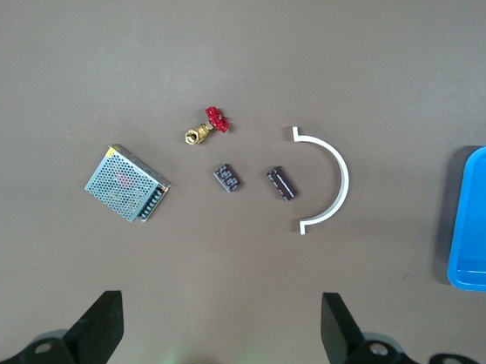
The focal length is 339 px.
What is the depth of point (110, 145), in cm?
64.7
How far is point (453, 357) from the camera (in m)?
0.10
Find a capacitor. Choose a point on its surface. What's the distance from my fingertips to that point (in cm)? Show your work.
Where the fingertips would meet: pixel (222, 310), depth ≈ 16.4 cm
Capacitor: pixel (281, 184), depth ≈ 60.8 cm
Ahead = object depth − fingertip depth = 60.8 − 16.4 = 44.4 cm
Right of the fingertips ≈ 8.0 cm
Down from the fingertips ≈ -5.9 cm
Distance = √(ahead² + right² + down²) = √(44.4² + 8.0² + (-5.9)²) = 45.5 cm
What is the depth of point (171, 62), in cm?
60.6
